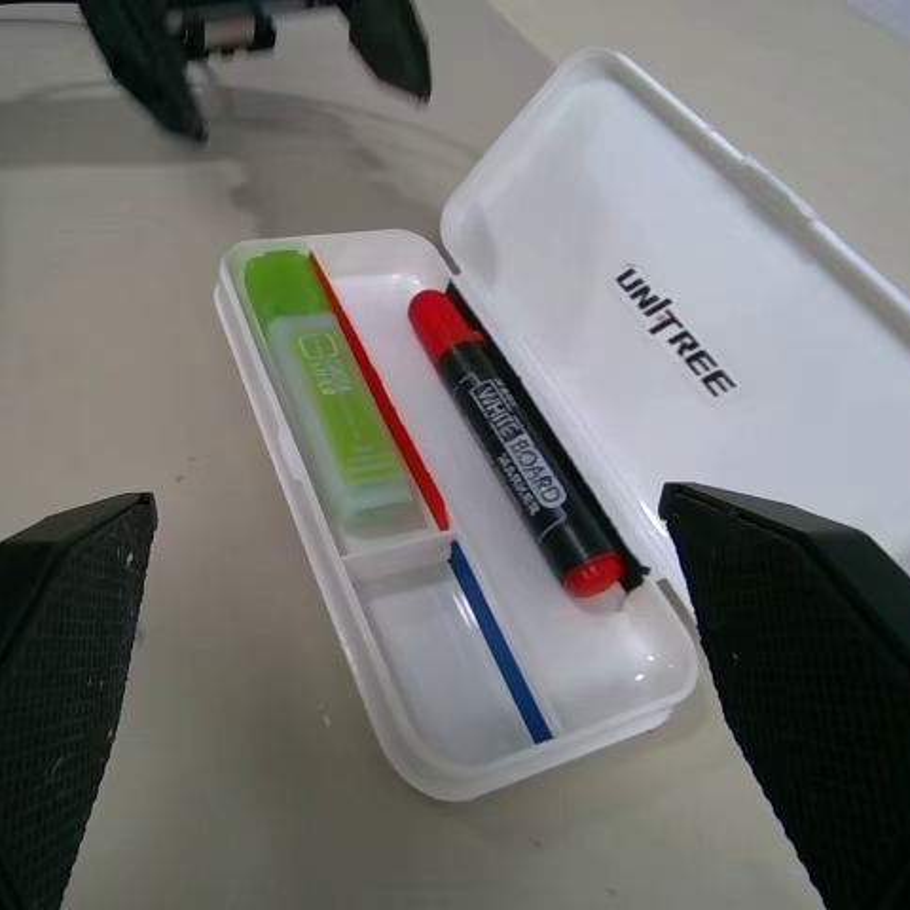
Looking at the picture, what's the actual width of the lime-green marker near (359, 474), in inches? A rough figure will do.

1 inch

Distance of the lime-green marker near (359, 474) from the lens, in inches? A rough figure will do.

8 inches

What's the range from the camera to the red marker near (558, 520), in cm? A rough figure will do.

22 centimeters

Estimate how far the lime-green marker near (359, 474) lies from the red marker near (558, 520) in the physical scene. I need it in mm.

59 millimeters

